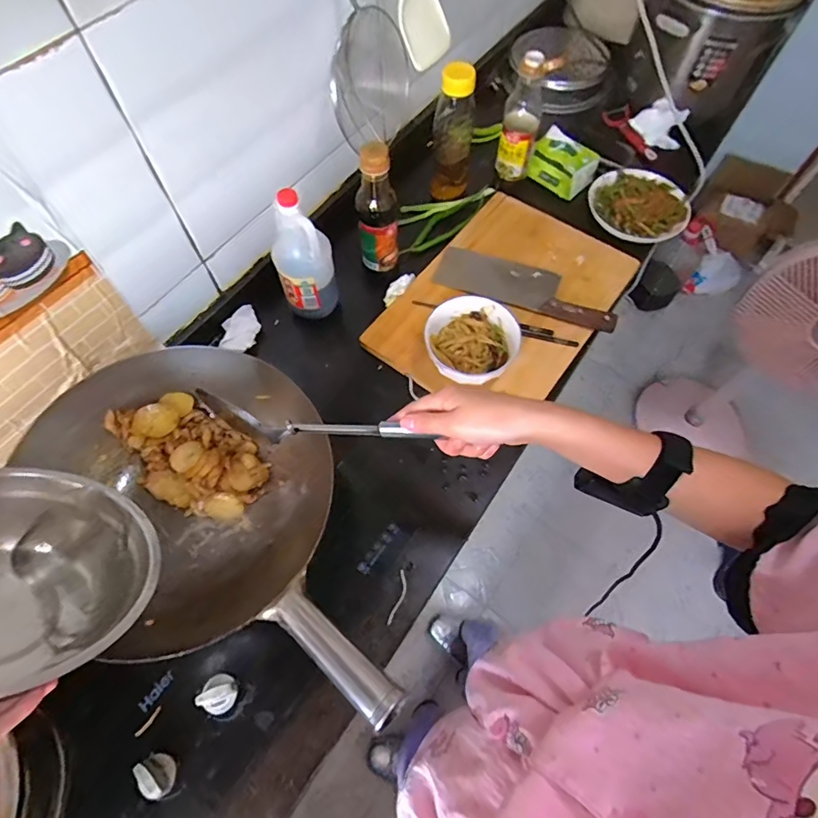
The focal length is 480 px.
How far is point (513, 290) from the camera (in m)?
0.783
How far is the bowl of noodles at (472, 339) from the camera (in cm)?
71.7
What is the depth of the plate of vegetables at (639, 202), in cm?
86.4
